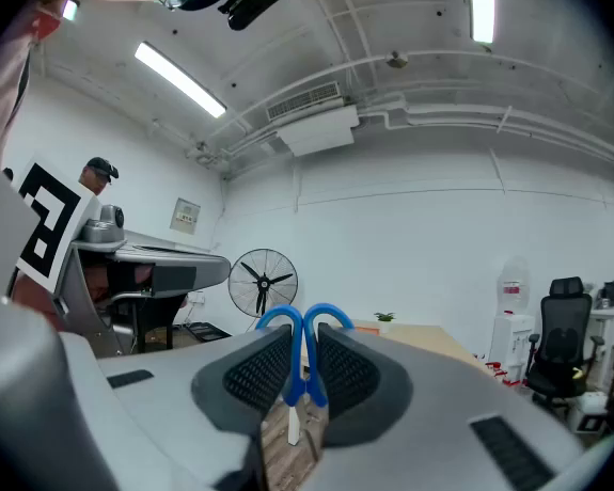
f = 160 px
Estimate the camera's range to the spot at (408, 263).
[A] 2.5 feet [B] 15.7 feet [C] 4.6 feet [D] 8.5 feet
C
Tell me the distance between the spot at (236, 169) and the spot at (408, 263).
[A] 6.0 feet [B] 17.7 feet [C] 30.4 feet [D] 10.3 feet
D
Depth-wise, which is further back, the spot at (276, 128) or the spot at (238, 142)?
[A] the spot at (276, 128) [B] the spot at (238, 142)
B
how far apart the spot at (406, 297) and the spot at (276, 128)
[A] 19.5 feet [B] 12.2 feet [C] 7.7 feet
C
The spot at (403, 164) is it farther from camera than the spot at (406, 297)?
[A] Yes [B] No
A
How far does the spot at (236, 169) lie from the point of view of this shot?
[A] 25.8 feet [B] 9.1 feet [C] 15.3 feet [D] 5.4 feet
B
